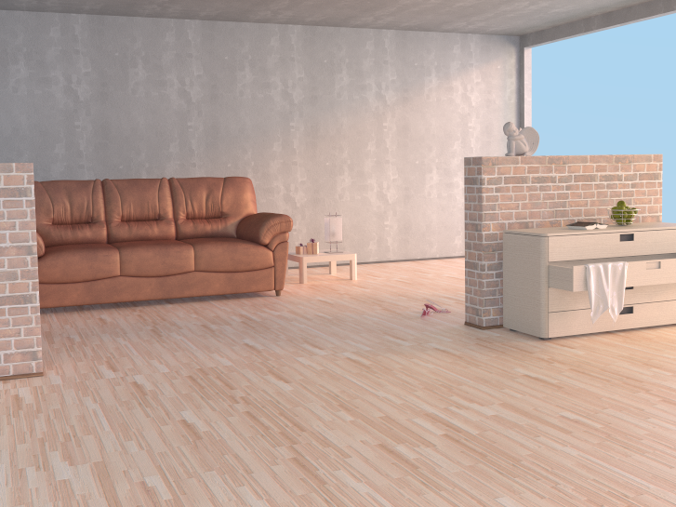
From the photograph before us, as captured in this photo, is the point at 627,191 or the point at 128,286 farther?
the point at 128,286

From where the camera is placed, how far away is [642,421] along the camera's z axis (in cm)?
322

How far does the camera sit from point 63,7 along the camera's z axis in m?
7.15

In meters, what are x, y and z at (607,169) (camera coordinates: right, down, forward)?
(1.74, -0.54, 5.37)

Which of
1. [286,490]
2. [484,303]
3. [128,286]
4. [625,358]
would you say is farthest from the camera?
[128,286]

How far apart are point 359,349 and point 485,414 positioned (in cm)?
134

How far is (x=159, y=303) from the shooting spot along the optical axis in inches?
249

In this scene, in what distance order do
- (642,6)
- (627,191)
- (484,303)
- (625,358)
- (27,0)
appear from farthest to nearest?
(642,6)
(27,0)
(627,191)
(484,303)
(625,358)

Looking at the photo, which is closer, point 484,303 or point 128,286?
point 484,303

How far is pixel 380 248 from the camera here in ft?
29.0

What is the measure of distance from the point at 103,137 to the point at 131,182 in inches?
40.5

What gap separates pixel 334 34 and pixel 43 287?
4136mm

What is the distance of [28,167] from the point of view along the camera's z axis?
397cm

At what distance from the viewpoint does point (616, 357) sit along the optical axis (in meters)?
4.29

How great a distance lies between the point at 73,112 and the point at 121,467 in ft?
17.7

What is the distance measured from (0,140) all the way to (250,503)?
19.0 feet

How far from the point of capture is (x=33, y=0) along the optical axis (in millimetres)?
6821

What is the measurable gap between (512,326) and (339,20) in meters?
4.23

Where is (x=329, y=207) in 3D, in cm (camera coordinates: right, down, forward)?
(-9, -47, 857)

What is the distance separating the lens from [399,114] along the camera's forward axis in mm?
8805

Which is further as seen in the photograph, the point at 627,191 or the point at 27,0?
the point at 27,0

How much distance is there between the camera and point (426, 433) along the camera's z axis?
122 inches

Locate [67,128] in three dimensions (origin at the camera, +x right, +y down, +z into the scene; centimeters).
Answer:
(-248, -114, 748)
